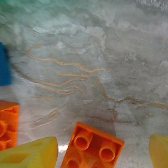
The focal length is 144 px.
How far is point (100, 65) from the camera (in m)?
0.100
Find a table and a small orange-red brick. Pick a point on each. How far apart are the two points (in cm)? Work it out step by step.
Table: at (138, 73), depth ≈ 9.7 cm
Small orange-red brick: at (92, 150), depth ≈ 9.7 cm
Gap across the image ≈ 6.1 cm
Depth gap = 9.7 − 9.7 = 0.0 cm
Straight-line distance = √(gap across the image² + depth gap²) = √(6.1² + 0.0²) = 6.1 cm
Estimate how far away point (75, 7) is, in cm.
9.8
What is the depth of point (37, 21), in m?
0.104
